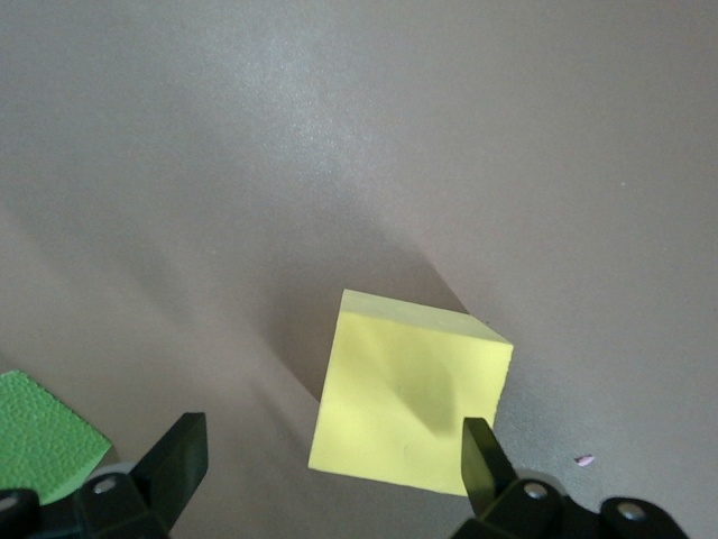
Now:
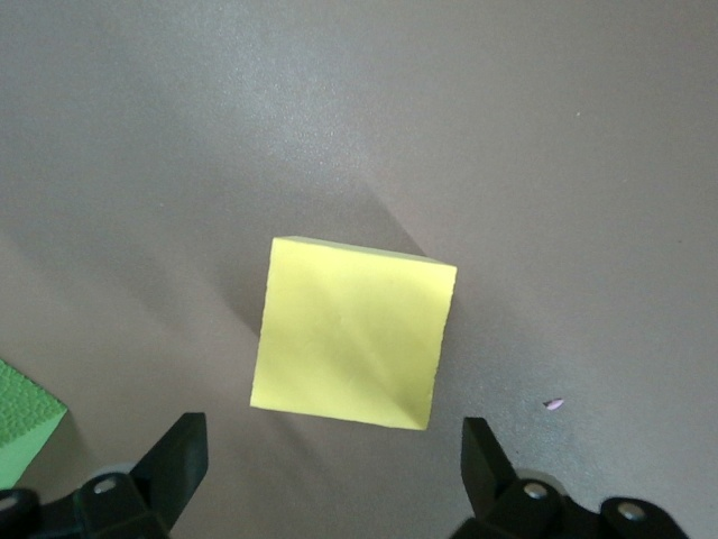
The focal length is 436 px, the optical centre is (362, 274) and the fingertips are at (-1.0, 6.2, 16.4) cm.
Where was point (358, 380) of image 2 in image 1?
[414, 447]
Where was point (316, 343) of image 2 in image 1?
[376, 410]
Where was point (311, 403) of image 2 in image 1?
[366, 467]
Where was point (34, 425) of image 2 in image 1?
[83, 463]
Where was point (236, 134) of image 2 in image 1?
[290, 187]
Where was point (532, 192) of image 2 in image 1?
[574, 256]
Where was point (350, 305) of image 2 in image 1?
[410, 376]
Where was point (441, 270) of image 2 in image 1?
[499, 346]
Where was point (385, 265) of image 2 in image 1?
[445, 340]
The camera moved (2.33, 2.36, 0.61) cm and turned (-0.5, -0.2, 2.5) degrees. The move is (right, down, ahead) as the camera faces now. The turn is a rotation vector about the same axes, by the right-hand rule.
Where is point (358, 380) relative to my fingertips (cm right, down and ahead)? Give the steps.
In image 1: (414, 447)
Lens distortion: small
Corrected for the turn = (414, 447) rotated by (0.5, 0.2, -2.5) degrees = (423, 440)
Shift in x = 423 - 358 = 65 px
Pixels from centre = 423 - 362 = 61 px
Depth = (focal length × move right - pixels from centre × move ahead) / shift = (436 × 2.33 - 61 × 0.61) / 65 = (1015.88 - 37.21) / 65 = 978.67 / 65 = 15.1 cm
Right of the camera = (x - centre x) × depth / focal length = (358 - 362) × 15.1 / 436 = -0.1 cm
Down from the camera = (y - centre y) × depth / focal length = (380 - 274) × 15.1 / 436 = 3.7 cm
Offset = (right, down, depth) - fingertips = (-0.1, 3.7, 15.1) - (-1.0, 6.2, 16.4) = (0.9, -2.5, -1.3) cm
Between the fingers? no
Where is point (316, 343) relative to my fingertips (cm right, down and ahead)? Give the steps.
In image 1: (376, 410)
Lens distortion: small
Corrected for the turn = (376, 410) rotated by (0.5, 0.2, -2.5) degrees = (383, 405)
Shift in x = 383 - 316 = 67 px
Pixels from centre = 383 - 362 = 21 px
Depth = (focal length × move right - pixels from centre × move ahead) / shift = (436 × 2.33 - 21 × 0.61) / 67 = (1015.88 - 12.81) / 67 = 1003.07 / 67 = 15.0 cm
Right of the camera = (x - centre x) × depth / focal length = (316 - 362) × 15.0 / 436 = -1.6 cm
Down from the camera = (y - centre y) × depth / focal length = (343 - 274) × 15.0 / 436 = 2.4 cm
Offset = (right, down, depth) - fingertips = (-1.6, 2.4, 15.0) - (-1.0, 6.2, 16.4) = (-0.6, -3.8, -1.4) cm
Between the fingers? no
